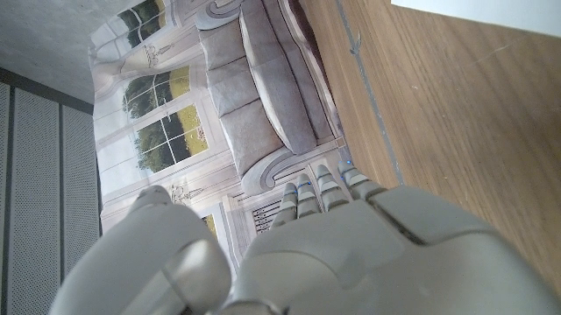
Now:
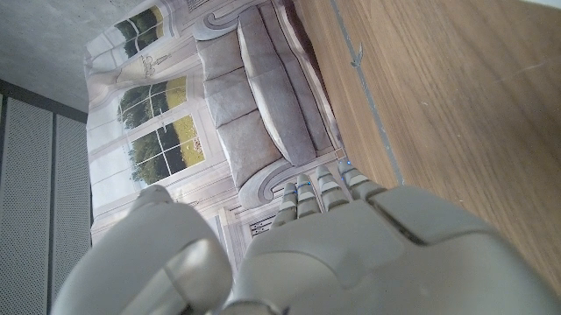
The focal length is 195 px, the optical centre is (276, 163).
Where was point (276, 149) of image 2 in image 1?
[278, 138]
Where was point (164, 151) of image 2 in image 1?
[169, 140]
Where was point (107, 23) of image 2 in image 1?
[110, 12]
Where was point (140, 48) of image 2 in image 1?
[143, 38]
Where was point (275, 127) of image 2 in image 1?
[277, 116]
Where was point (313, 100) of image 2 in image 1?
[314, 89]
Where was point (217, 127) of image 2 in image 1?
[220, 116]
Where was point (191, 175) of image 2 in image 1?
[195, 163]
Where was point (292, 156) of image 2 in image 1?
[293, 144]
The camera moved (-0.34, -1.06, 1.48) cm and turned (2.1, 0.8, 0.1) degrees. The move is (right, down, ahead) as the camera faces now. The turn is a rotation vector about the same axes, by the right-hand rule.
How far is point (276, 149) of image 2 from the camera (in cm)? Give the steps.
Match in image 1: (278, 138)
Lens distortion: small
With the camera's turn undone = (278, 138) rotated by (-2.1, -0.8, -0.1) degrees = (275, 145)
Parallax in y = 145 - 149 = -4 px, too small to triangulate
Estimated depth: about 59.6 cm
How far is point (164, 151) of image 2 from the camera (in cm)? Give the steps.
Match in image 1: (169, 140)
Lens distortion: small
With the camera's turn undone = (169, 140) rotated by (-2.1, -0.8, -0.1) degrees = (166, 147)
Parallax in y = 147 - 151 = -4 px, too small to triangulate
Estimated depth: about 64.5 cm
